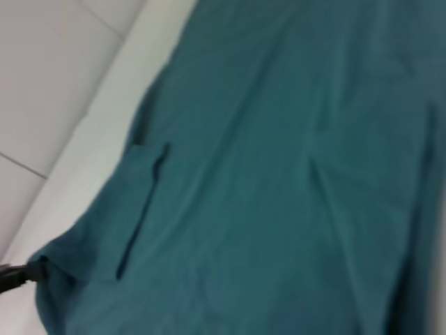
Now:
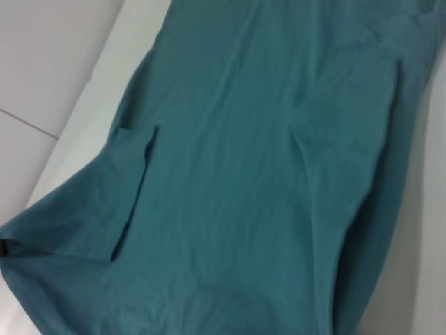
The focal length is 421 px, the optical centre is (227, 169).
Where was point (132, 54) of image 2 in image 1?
[133, 100]
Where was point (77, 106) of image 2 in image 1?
[69, 145]
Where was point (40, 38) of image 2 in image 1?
[34, 71]
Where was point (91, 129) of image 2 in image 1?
[83, 178]
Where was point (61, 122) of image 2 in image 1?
[51, 160]
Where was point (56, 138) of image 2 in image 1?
[45, 177]
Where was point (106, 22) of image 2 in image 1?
[107, 55]
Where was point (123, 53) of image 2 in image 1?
[123, 95]
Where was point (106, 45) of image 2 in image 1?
[105, 81]
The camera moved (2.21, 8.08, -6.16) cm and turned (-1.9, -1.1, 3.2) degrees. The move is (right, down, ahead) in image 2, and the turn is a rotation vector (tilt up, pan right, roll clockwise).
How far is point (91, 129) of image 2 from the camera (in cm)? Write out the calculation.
In image 1: (83, 178)
Lens distortion: small
With the camera's turn undone = (83, 178) rotated by (1.9, 1.1, -3.2) degrees = (92, 172)
Parallax in y = 172 - 129 = 43 px
Pixels from centre = 172 - 169 = 3 px
Depth = (focal length * move down - pixels from centre * move ahead) / parallax = (421 * 8.08 - 3 * (-6.16)) / 43 = (3401.68 - (-18.48)) / 43 = 3420.16 / 43 = 79.5 cm
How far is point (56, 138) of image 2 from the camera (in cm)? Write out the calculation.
In image 1: (45, 177)
Lens distortion: small
With the camera's turn undone = (45, 177) rotated by (1.9, 1.1, -3.2) degrees = (55, 173)
Parallax in y = 173 - 138 = 35 px
Pixels from centre = 173 - 169 = 4 px
Depth = (focal length * move down - pixels from centre * move ahead) / parallax = (421 * 8.08 - 4 * (-6.16)) / 35 = (3401.68 - (-24.64)) / 35 = 3426.32 / 35 = 97.9 cm
